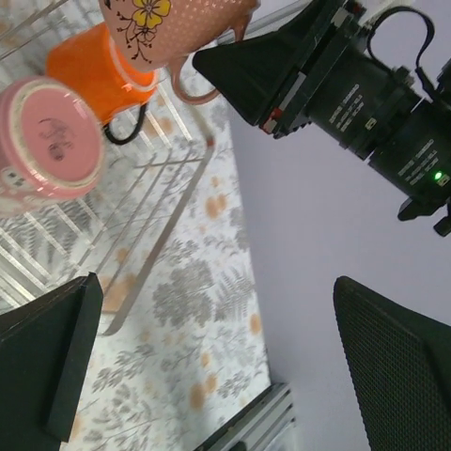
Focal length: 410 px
Query: whats the distance to the mug @ 8,152 from the gripper fingers
No need to be exact.
Result: roughly 0.17 metres
Query: Is the dish rack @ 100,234 found on the right side of the jaws from the camera's view? Write 1 for yes and 0 for no.
Result: 0
Query: What forward advance puts the fingertips level with the dish rack? No need to be exact.
Result: About 0.22 metres.
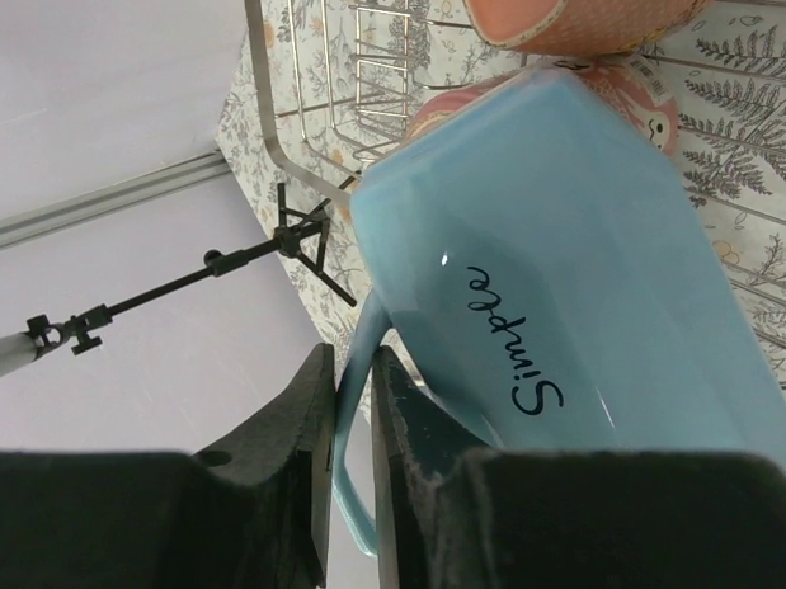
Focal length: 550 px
Query: whats the distance to the light blue mug from the gripper fingers
No need to be exact.
Result: roughly 0.05 metres
